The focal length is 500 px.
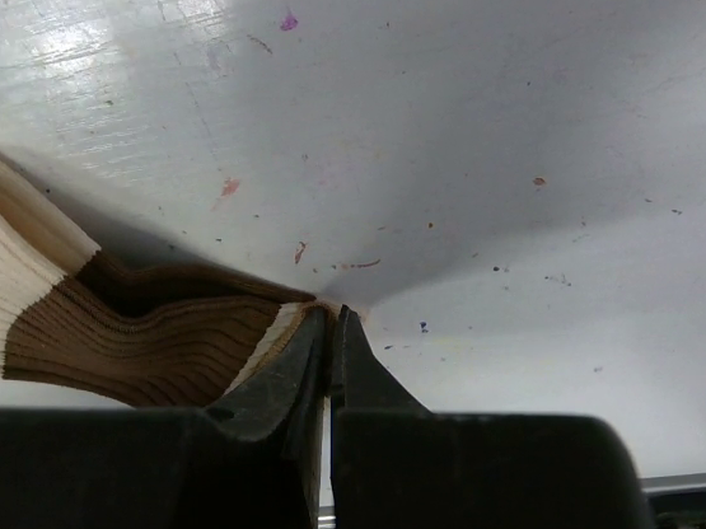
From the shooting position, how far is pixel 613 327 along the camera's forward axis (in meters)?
0.165

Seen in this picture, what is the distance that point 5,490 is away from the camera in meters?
0.031

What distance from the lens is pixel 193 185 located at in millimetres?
116

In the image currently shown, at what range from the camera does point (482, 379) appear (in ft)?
0.622

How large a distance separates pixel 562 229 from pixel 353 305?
0.207ft

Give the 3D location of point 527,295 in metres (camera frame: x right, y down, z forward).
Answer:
(0.053, 0.009, 0.151)

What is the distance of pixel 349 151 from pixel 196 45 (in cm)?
3.7

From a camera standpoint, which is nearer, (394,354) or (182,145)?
(182,145)

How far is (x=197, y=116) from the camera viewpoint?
0.102m

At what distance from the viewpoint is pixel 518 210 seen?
0.125 meters

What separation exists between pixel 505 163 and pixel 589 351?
0.096m

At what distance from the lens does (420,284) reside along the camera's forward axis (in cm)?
14.6

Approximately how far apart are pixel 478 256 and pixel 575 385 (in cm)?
9.3

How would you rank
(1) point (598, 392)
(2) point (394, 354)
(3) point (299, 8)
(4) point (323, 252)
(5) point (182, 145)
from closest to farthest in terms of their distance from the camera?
1. (3) point (299, 8)
2. (5) point (182, 145)
3. (4) point (323, 252)
4. (2) point (394, 354)
5. (1) point (598, 392)

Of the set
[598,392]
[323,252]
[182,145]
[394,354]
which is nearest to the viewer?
[182,145]

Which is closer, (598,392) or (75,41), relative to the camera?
(75,41)

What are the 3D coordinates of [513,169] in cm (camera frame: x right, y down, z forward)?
(3.7, -2.2, 11.5)

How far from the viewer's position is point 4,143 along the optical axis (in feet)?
0.347

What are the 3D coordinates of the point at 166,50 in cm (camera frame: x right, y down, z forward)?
(-3.5, -4.0, 9.2)

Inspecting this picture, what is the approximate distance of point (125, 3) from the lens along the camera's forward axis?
85mm

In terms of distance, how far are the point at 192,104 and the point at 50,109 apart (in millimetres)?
29

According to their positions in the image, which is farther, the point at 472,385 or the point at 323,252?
the point at 472,385

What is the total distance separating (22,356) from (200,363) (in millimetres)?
54
